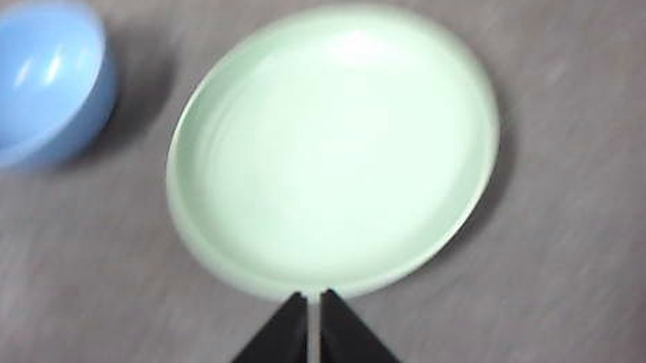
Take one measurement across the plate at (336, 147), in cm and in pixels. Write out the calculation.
Physical span ≈ 19.9 cm
Edge pixels: (168, 153), (496, 153)
Apparent span = 496 − 168 = 328 px
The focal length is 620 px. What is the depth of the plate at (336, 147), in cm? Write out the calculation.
Distance = focal length × physical span / apparent span = 620 × 19.9 / 328 = 37.6 cm
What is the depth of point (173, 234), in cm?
40.1
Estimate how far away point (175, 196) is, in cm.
38.1
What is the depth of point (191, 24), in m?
0.489
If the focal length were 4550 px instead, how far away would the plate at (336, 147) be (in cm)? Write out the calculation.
Distance = focal length × physical span / apparent span = 4550 × 19.9 / 328 = 276.1 cm
